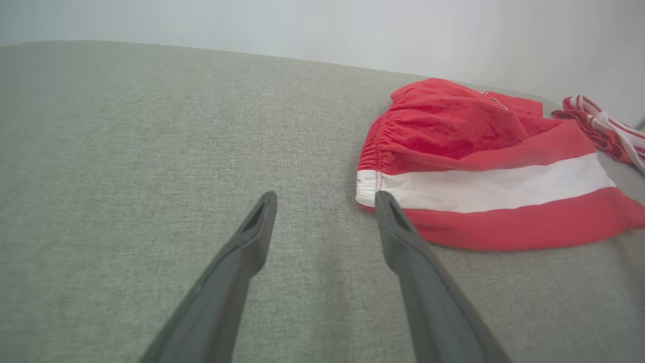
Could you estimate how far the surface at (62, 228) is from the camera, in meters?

Around 0.130 m.

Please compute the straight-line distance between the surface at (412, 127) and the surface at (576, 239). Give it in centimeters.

Around 18.3 cm.

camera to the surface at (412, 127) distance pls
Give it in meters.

Around 0.172 m.

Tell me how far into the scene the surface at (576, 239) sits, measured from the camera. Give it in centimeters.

Around 20.1 cm.

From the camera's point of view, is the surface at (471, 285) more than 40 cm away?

Nope.

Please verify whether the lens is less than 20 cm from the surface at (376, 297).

Yep.

